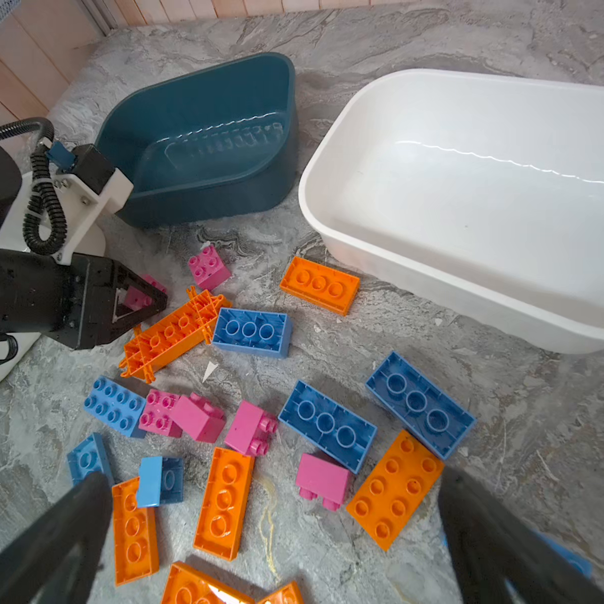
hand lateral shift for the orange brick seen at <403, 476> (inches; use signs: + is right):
3.5
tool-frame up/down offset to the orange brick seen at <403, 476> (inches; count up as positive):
-4.4
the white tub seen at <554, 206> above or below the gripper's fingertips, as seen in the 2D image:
above
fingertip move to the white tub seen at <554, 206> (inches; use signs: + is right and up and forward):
(8.9, 1.1, 7.9)
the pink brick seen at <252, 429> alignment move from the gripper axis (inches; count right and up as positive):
(-0.4, -4.0)
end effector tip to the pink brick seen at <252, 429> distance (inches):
6.1
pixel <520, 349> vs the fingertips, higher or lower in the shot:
higher
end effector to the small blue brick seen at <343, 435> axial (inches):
4.3
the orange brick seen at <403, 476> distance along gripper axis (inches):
3.4
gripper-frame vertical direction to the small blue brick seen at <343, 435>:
down
